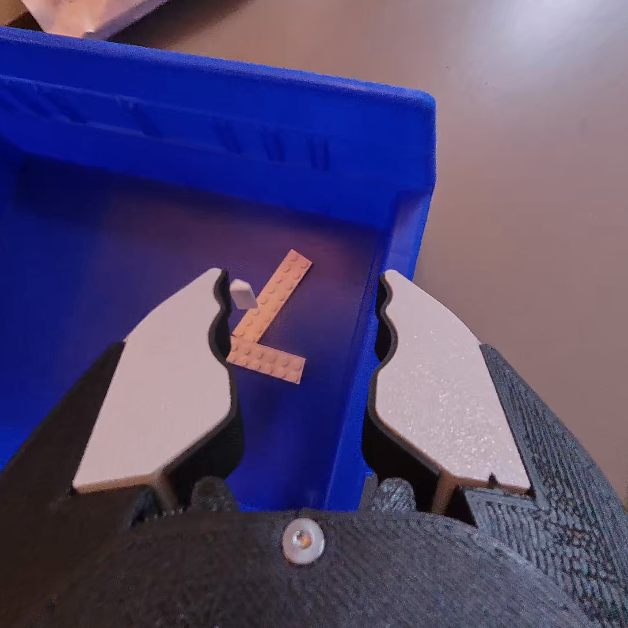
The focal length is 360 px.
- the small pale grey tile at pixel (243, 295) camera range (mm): 203
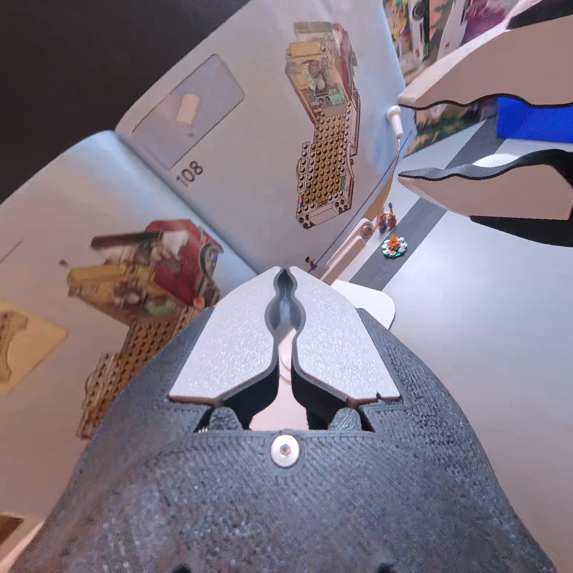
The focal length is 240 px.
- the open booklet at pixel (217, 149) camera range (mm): 123
